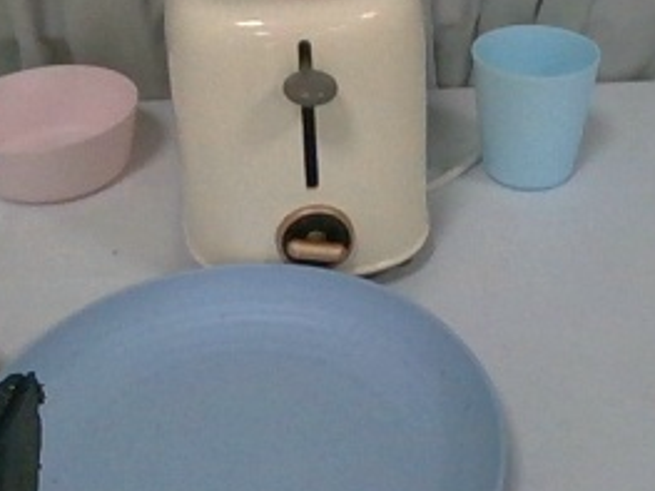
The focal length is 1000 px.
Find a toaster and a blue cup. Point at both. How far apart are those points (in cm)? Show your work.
Toaster: pixel (300, 71), depth ≈ 45.8 cm
Blue cup: pixel (531, 56), depth ≈ 63.3 cm
Offset across the image ≈ 14.5 cm
Depth offset = 63.3 - 45.8 = 17.5 cm
Total distance = sqrt(offset across the image^2 + depth offset^2) = sqrt(14.5^2 + 17.5^2) = 22.7 cm
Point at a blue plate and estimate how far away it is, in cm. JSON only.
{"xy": [277, 442], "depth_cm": 43.6}
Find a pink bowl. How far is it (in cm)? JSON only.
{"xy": [21, 120], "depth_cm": 66.7}
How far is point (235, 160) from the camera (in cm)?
48.7
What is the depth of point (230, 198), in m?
0.498
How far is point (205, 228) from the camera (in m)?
0.518
